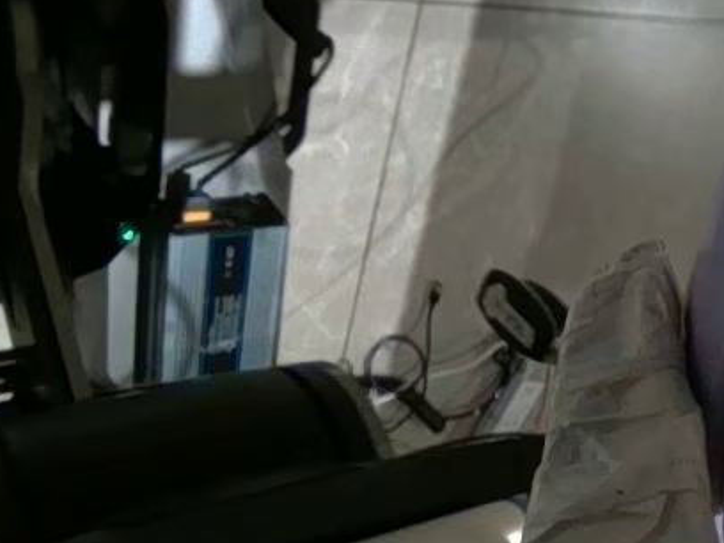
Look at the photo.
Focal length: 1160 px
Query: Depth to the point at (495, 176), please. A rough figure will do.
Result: 139 cm
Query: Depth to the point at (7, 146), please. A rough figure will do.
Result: 88 cm
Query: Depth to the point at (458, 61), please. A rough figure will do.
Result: 127 cm
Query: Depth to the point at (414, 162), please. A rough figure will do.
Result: 132 cm
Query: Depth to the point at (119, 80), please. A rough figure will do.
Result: 93 cm
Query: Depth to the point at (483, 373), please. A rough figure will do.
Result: 154 cm
